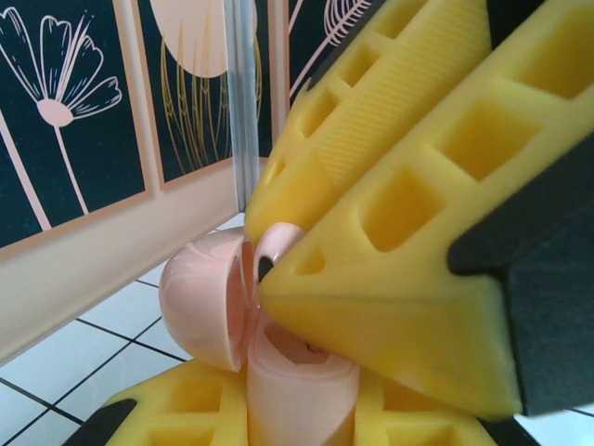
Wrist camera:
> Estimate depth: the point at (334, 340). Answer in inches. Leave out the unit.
2.2
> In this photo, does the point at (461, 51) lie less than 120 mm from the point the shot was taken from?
yes
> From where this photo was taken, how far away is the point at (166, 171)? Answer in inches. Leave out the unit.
24.6
